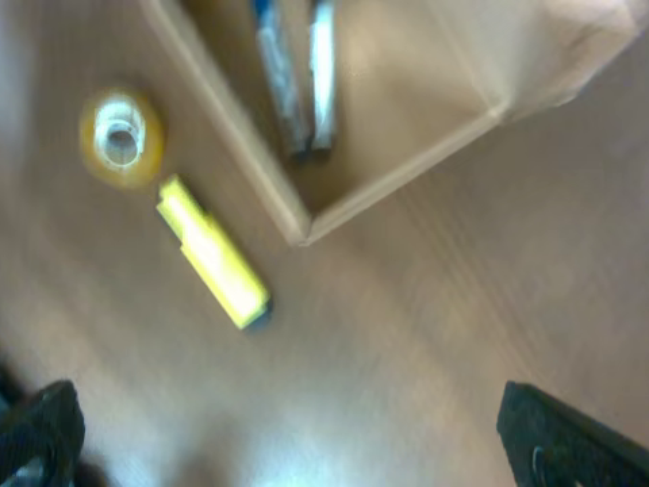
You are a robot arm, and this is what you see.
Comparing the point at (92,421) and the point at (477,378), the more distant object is the point at (477,378).
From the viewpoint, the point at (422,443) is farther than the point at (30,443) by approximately 11.2 inches.
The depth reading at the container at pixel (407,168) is 13.6 inches.
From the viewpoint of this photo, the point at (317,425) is 13.5 inches away.
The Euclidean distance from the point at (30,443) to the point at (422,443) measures 13.3 inches.
